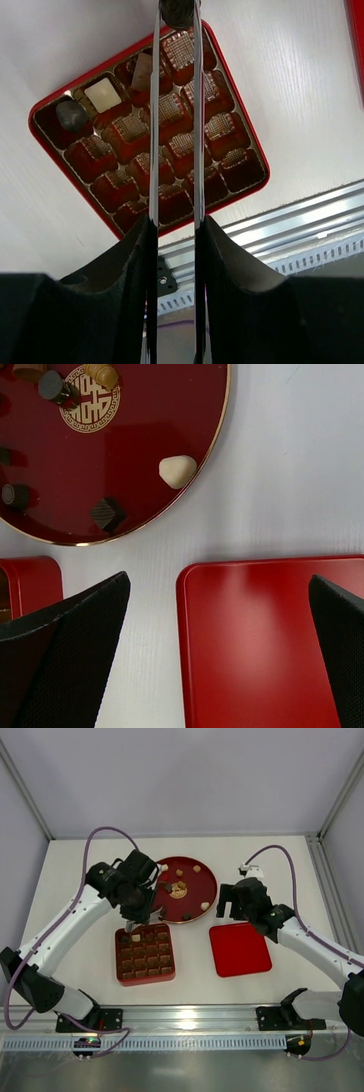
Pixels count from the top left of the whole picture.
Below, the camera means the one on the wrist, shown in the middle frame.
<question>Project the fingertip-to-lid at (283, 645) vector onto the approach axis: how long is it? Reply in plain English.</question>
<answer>2.0 centimeters along the approach axis.</answer>
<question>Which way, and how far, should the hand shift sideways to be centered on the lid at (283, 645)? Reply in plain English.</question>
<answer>From here, 5.6 centimeters right.</answer>
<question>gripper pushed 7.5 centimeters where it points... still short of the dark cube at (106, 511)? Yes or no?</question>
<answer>yes</answer>
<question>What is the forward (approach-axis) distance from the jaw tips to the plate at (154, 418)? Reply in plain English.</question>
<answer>I'd say 19.3 centimeters.</answer>
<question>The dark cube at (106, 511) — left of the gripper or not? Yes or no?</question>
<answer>yes</answer>
